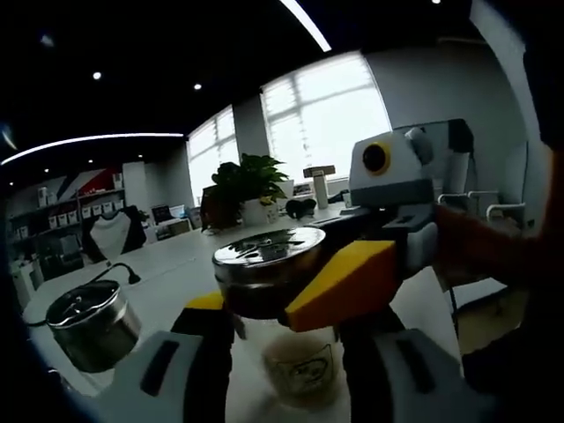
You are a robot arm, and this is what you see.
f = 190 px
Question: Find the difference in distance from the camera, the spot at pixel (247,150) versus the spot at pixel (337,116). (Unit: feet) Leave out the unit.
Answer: 2.4

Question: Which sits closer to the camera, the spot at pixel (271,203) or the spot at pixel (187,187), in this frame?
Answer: spot at pixel (271,203)

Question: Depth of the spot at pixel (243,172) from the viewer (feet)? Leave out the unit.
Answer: 2.9

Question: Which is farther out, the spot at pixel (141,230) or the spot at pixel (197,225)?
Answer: spot at pixel (197,225)

